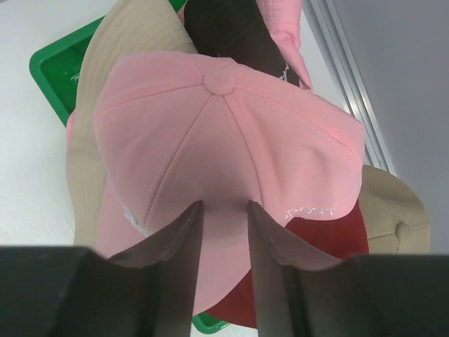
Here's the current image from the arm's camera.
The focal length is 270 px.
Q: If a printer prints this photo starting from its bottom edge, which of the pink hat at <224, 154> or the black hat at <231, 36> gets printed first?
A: the pink hat
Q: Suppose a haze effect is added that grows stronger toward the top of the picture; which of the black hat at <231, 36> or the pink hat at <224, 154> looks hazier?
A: the black hat
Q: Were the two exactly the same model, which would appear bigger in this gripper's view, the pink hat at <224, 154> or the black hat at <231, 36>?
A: the pink hat
